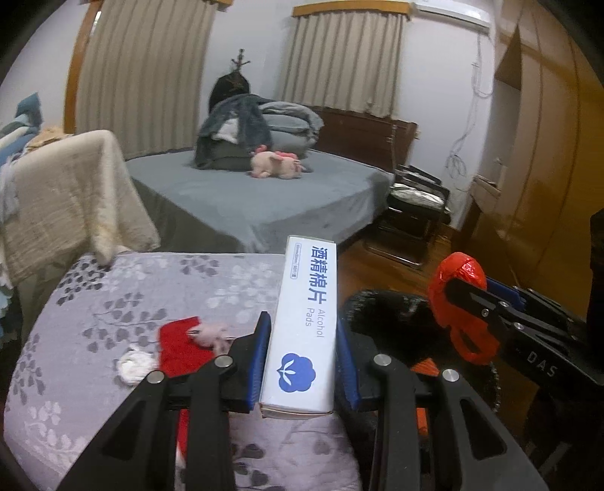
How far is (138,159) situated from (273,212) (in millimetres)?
1505

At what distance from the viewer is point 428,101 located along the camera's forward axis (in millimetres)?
1688

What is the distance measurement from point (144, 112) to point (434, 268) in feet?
10.133

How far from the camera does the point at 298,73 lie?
2.211m

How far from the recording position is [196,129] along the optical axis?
2.244 metres

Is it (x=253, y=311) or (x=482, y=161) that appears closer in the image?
(x=253, y=311)

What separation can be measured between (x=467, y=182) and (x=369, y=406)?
8.241ft

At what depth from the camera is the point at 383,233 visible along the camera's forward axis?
1.922 m

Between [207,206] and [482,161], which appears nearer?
[207,206]

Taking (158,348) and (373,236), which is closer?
(158,348)

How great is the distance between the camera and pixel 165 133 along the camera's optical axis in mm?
1959

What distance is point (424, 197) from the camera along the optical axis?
136.8 centimetres

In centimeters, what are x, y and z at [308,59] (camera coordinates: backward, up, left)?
(-205.6, 241.4, -8.6)

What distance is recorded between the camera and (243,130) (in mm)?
1247

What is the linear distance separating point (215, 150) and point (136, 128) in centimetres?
130.6

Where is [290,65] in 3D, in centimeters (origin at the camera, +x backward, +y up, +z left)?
(-218.5, 243.0, 13.6)

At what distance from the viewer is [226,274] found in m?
0.450

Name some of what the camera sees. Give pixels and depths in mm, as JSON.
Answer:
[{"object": "white crumpled wad", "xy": [133, 365], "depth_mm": 220}, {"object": "red cloth", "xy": [181, 344], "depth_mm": 291}, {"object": "grey leaf-patterned quilt", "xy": [113, 302], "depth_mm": 322}, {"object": "red bag", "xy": [441, 301], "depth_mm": 149}]
